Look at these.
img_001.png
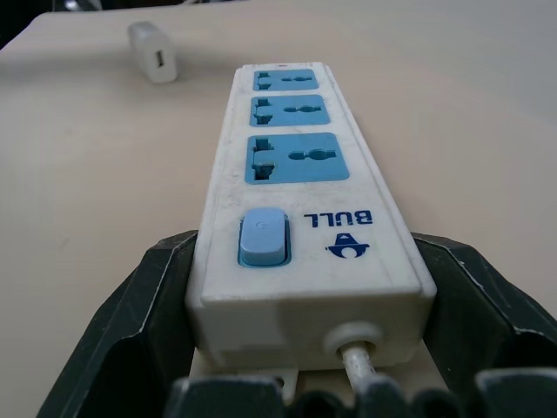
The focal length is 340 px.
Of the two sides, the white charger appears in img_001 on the left.
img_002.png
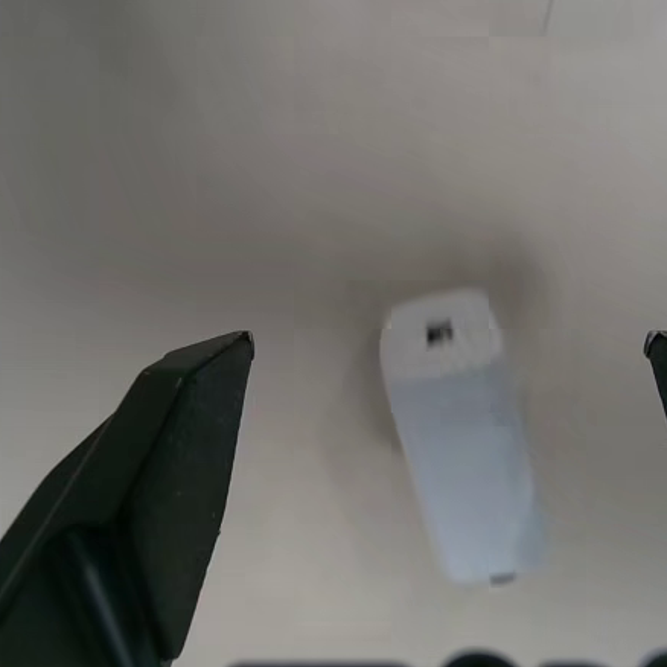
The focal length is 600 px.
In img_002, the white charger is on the right.
